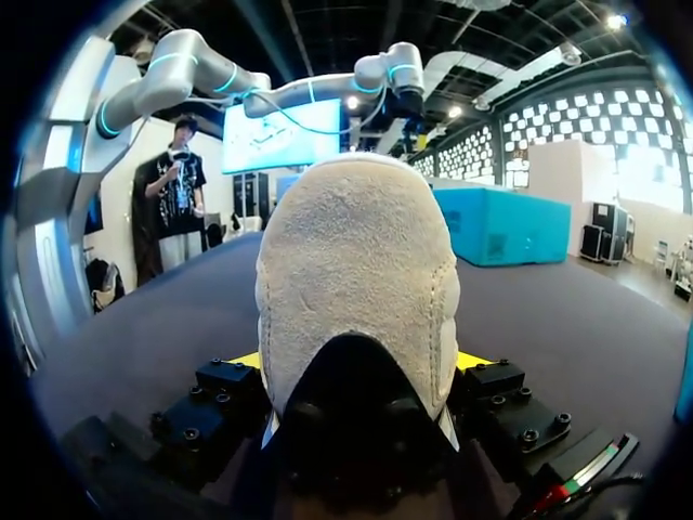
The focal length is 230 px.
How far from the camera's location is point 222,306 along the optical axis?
239 mm

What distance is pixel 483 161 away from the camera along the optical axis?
5172 millimetres

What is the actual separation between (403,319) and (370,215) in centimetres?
3.4

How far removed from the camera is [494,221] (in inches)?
13.74

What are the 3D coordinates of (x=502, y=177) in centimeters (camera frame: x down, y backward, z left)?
(-230.5, -474.9, -364.9)

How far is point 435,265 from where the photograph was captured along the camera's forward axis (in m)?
0.073

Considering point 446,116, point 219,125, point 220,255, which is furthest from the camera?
point 446,116

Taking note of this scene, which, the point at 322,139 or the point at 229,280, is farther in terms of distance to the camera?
the point at 322,139

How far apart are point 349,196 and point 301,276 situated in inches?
1.17

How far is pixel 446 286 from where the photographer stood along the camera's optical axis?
73 mm

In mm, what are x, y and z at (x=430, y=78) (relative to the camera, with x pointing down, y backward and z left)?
(-3842, -3330, -1405)

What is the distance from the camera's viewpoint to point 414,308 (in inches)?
2.73

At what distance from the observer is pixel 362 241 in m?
0.071

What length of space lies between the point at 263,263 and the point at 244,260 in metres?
0.426

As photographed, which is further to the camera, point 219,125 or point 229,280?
point 219,125

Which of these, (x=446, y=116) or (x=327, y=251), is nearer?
(x=327, y=251)

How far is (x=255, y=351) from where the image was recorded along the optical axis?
0.164m

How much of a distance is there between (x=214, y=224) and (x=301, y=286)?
3731mm

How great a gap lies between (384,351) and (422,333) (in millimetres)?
14

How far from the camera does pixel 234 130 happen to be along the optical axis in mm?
1479

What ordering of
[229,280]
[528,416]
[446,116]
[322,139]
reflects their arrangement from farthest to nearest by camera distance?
[446,116] > [322,139] > [229,280] > [528,416]

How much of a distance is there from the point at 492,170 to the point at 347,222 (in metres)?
6.544

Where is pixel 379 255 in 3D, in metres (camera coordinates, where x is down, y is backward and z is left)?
(-0.003, -0.071, -0.006)
